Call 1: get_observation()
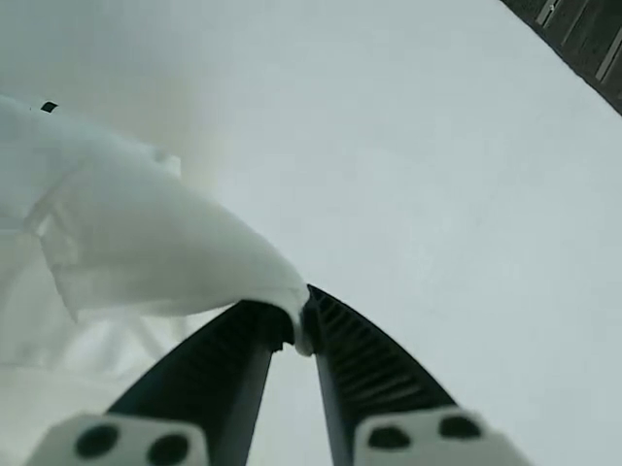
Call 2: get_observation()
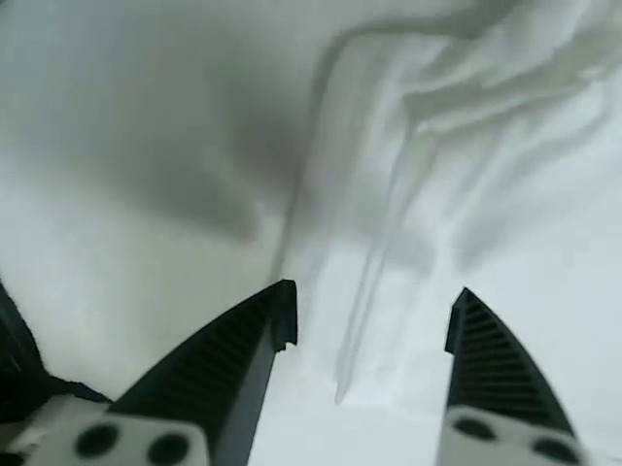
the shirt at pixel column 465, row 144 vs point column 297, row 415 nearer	shirt at pixel column 465, row 144
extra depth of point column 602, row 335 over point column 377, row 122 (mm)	32
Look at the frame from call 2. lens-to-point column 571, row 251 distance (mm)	137
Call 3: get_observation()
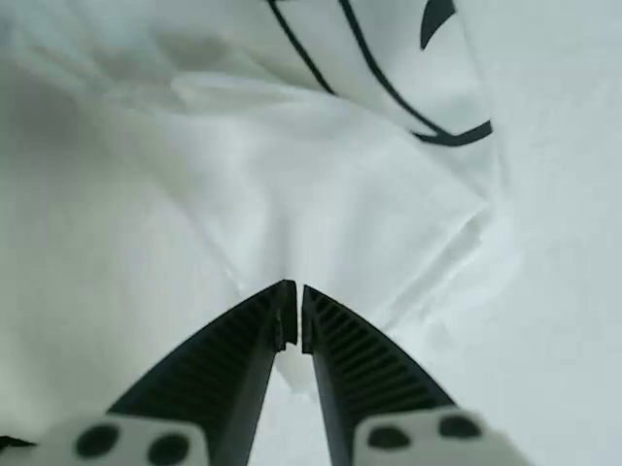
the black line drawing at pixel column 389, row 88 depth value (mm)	159
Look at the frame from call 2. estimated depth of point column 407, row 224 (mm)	135
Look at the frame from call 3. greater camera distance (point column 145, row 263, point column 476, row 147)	point column 145, row 263
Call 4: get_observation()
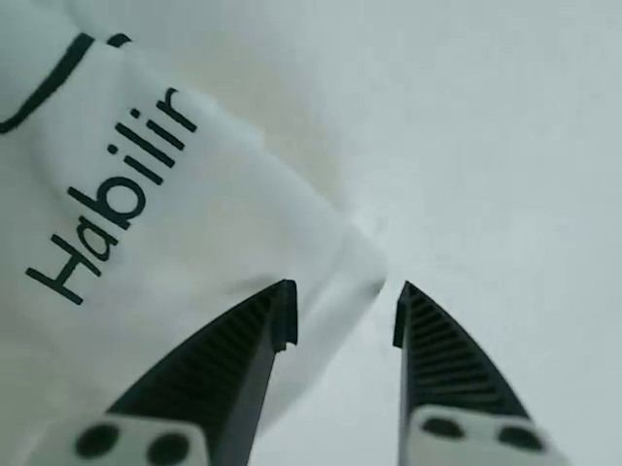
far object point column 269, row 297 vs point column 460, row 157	point column 460, row 157
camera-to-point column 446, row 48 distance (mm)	141
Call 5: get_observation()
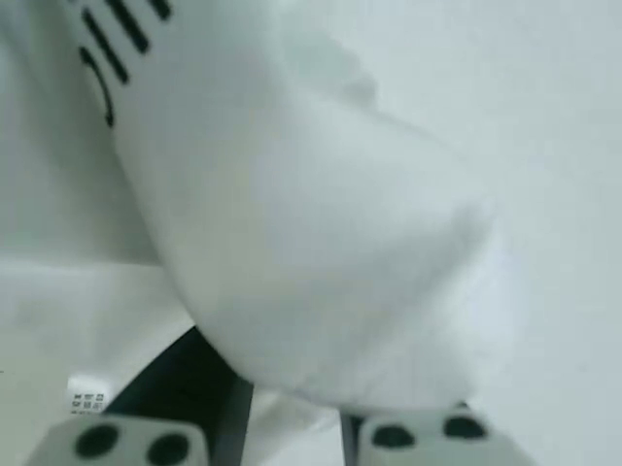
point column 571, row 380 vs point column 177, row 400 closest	point column 177, row 400
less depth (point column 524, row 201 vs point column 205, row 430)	point column 205, row 430
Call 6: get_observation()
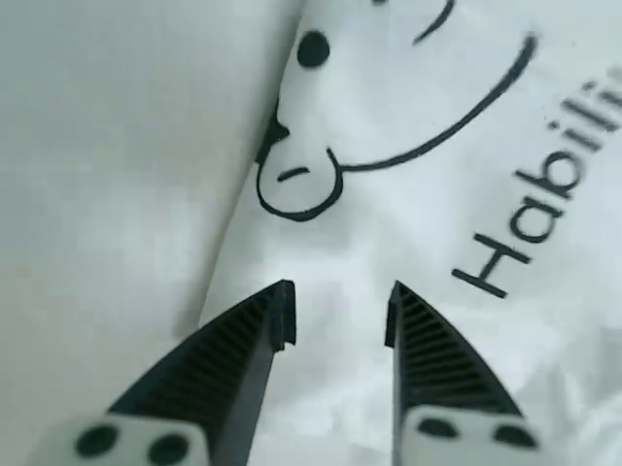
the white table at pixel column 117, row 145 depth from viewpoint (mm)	145
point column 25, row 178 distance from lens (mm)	148
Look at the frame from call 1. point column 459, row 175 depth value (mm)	278
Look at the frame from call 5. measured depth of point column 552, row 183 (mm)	161
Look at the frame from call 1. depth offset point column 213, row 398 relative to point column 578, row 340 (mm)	-212
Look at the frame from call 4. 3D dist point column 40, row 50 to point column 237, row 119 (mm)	60
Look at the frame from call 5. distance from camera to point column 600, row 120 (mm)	151
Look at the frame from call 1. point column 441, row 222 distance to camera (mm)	275
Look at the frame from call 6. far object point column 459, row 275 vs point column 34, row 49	point column 459, row 275
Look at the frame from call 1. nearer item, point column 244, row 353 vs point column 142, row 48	point column 244, row 353
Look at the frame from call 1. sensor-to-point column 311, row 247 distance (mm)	255
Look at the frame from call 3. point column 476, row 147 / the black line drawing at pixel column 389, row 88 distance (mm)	41
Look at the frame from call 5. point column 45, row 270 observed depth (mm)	148
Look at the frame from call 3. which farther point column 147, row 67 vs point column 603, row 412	point column 603, row 412
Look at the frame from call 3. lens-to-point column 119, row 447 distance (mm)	71
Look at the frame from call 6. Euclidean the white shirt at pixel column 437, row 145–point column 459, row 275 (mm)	51
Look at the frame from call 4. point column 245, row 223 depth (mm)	148
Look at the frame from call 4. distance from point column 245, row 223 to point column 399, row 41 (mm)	77
